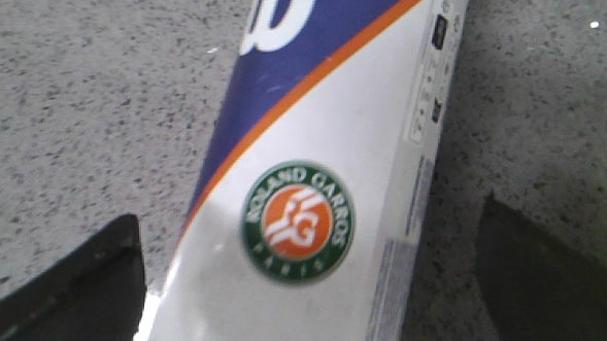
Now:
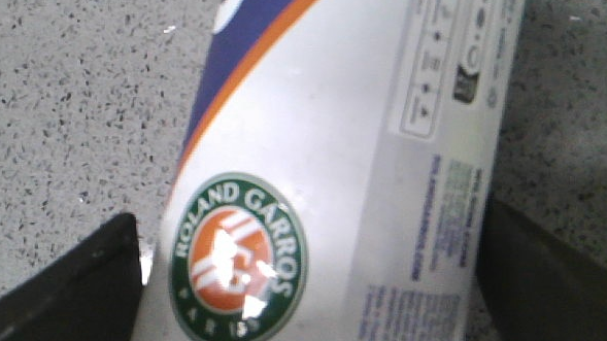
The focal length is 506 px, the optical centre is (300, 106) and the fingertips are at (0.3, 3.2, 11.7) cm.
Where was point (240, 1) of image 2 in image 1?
[297, 32]
